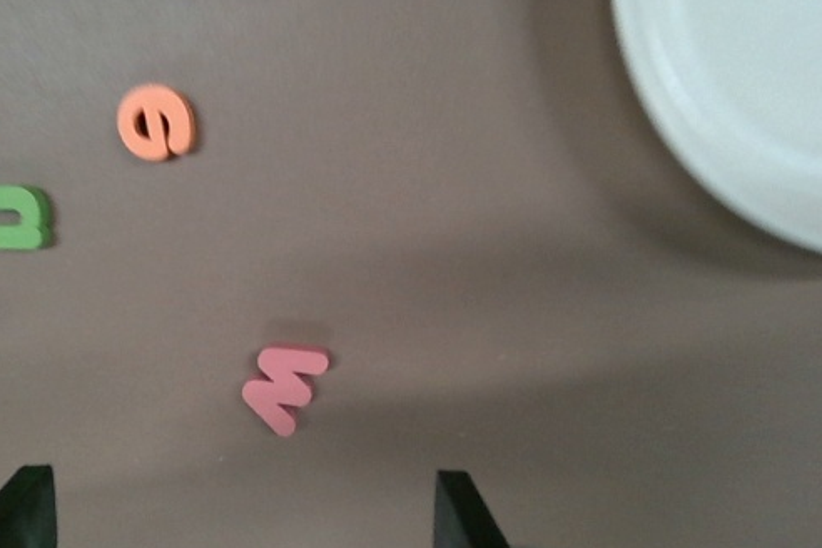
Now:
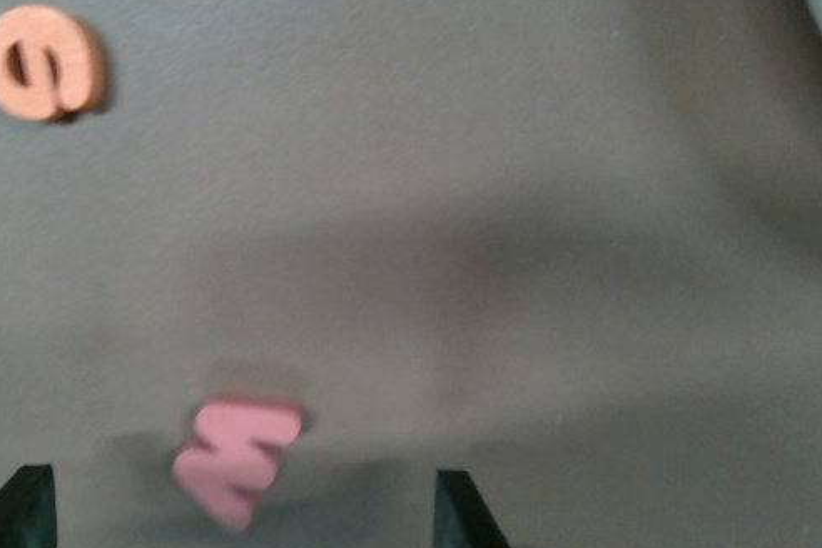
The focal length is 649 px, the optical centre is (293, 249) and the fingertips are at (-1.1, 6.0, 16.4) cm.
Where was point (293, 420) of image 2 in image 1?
[323, 359]
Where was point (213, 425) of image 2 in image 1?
[268, 363]
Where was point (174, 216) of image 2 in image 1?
[243, 224]
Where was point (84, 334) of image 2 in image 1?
[180, 303]
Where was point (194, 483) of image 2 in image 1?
[255, 403]
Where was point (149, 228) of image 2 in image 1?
[226, 231]
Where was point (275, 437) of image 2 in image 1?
[311, 371]
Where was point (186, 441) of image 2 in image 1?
[250, 374]
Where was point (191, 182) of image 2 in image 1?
[254, 201]
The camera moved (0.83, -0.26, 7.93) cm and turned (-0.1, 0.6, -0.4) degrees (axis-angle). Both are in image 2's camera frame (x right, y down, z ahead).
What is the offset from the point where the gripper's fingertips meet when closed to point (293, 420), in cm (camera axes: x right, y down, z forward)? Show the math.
Match in image 1: (323, 359)
Lens distortion: small
With the camera's turn undone = (323, 359) rotated by (0.1, -0.6, 0.4) degrees = (315, 358)
Disparity in y = 358 - 420 = -62 px
Pixels from centre = 358 - 249 = 109 px
Depth = (focal length * move down - pixels from centre * move ahead) / disparity = (649 * (-0.26) - 109 * 7.93) / (-62) = (-168.74 - 864.37) / (-62) = -1033.11 / (-62) = 16.7 cm
Right of the camera = (x - centre x) * depth / focal length = (293 - 293) * 16.7 / 649 = 0.0 cm
Down from the camera = (y - centre y) * depth / focal length = (420 - 249) * 16.7 / 649 = 4.4 cm
From the fingertips = (right, down, depth) - fingertips = (0.0, 4.4, 16.7) - (-1.1, 6.0, 16.4) = (1.1, -1.6, 0.3) cm
Between the fingers? maybe
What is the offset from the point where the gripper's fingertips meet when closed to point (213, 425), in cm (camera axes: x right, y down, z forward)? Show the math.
Match in image 1: (268, 363)
Lens distortion: small
With the camera's turn undone = (268, 363) rotated by (0.1, -0.6, 0.4) degrees = (260, 362)
Disparity in y = 362 - 425 = -63 px
Pixels from centre = 362 - 249 = 113 px
Depth = (focal length * move down - pixels from centre * move ahead) / disparity = (649 * (-0.26) - 113 * 7.93) / (-63) = (-168.74 - 896.09) / (-63) = -1064.83 / (-63) = 16.9 cm
Right of the camera = (x - centre x) * depth / focal length = (213 - 293) * 16.9 / 649 = -2.1 cm
Down from the camera = (y - centre y) * depth / focal length = (425 - 249) * 16.9 / 649 = 4.6 cm
From the fingertips = (right, down, depth) - fingertips = (-2.1, 4.6, 16.9) - (-1.1, 6.0, 16.4) = (-1.0, -1.4, 0.5) cm
Between the fingers? maybe
